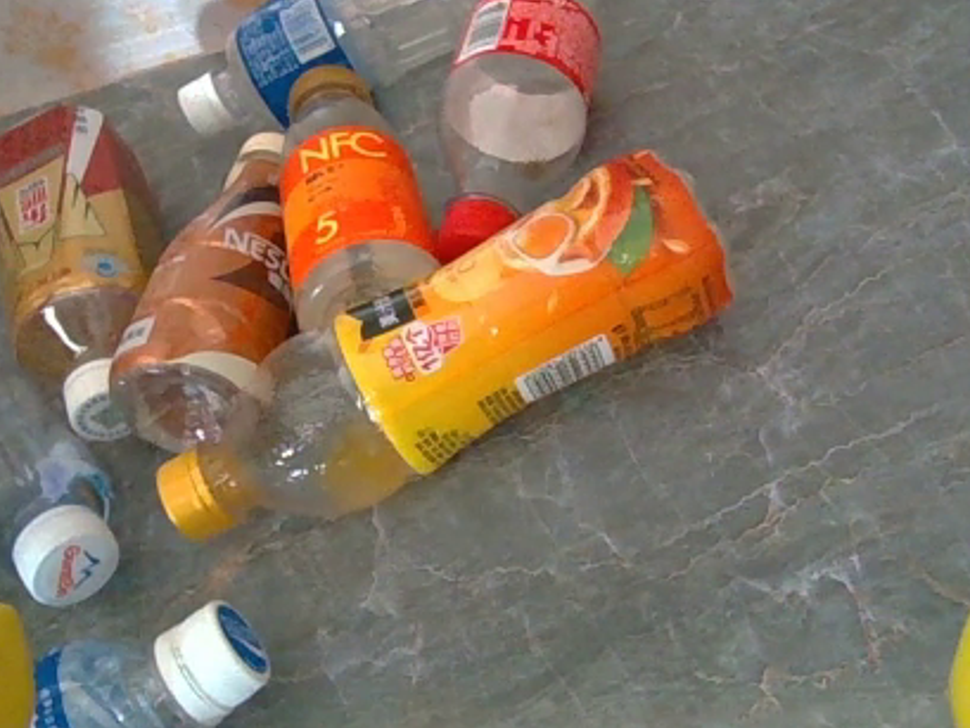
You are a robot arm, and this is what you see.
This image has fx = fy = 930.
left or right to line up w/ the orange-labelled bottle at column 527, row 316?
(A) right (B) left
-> A
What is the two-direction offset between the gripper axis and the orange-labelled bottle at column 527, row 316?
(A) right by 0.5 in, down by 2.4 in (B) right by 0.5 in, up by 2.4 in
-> A
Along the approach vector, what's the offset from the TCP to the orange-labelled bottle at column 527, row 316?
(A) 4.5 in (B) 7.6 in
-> B
